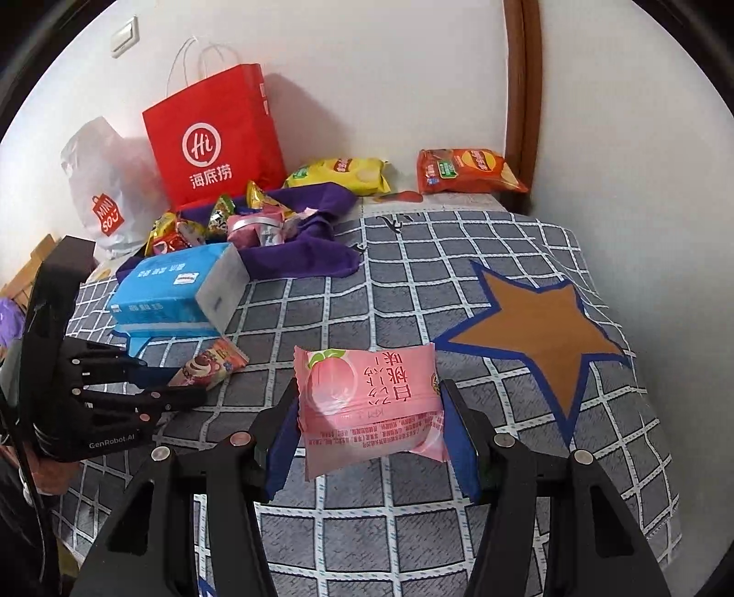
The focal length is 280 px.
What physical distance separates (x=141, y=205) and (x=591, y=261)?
2.637 ft

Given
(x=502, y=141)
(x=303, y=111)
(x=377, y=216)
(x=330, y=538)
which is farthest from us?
(x=502, y=141)

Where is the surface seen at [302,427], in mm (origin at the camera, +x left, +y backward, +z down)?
(27, -98, 43)

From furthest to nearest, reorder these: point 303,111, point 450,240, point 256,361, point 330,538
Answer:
point 303,111 > point 450,240 > point 256,361 > point 330,538

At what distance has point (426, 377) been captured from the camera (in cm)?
10.7

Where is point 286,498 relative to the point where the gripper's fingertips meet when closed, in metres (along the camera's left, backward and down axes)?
(0.052, -0.007, 0.073)

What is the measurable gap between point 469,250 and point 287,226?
0.732 ft

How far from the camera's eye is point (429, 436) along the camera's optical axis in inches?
3.89

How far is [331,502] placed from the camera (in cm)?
13.2

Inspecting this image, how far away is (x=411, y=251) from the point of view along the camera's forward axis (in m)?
0.306

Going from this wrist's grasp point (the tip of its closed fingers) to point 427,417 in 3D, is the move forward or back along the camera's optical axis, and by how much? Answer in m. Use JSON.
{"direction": "back", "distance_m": 0.031}

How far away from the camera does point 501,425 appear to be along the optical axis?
0.507ft

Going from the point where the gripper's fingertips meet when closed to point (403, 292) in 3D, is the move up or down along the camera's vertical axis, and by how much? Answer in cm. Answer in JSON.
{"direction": "up", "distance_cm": 5.5}

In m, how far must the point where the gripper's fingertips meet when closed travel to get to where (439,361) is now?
0.084

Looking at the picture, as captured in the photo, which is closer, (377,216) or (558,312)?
(558,312)

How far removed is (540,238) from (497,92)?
33.1cm

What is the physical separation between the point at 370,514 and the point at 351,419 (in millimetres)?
75

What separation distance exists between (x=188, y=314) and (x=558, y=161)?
0.567 m

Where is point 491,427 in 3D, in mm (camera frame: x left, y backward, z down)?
(-39, -82, 37)

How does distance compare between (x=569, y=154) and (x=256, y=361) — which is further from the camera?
(x=569, y=154)

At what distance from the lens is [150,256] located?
12.90 inches

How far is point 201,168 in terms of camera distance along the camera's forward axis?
1.270 feet

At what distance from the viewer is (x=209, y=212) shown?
17.08 inches

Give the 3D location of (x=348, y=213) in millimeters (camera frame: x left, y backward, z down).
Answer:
(35, -390, -144)

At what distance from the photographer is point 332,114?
0.431 metres

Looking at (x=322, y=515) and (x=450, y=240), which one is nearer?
(x=322, y=515)

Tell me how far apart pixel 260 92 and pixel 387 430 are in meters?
0.522
